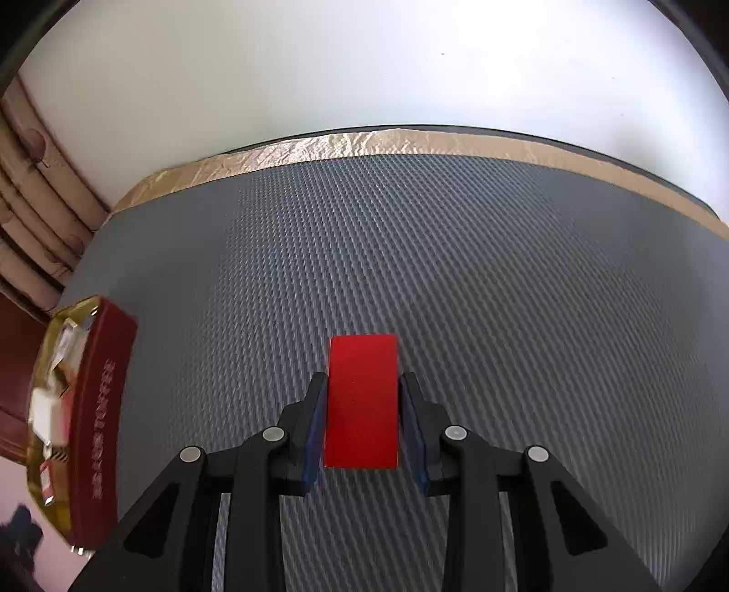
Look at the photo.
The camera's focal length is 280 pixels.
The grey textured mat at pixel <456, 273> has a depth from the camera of 16.0 cm.
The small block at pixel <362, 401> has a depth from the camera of 10.7 cm.
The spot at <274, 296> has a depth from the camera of 17.9 cm.
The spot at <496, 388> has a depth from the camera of 12.4 cm.
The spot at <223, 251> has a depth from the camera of 21.7 cm.
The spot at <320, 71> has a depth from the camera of 23.6 cm.
